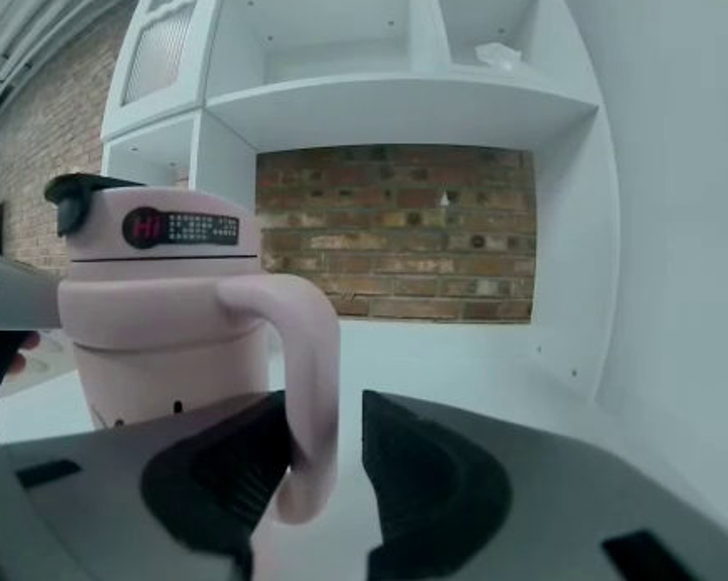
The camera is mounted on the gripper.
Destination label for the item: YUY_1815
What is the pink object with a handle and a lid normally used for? Holding drinks
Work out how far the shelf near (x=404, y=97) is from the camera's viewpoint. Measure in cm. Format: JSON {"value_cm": 34.1}
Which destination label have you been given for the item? YUY_1815
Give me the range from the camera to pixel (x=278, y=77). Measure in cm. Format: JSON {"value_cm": 50.6}
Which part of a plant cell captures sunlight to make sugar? The chloroplast
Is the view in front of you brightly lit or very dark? Brightly lit
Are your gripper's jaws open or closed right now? Open
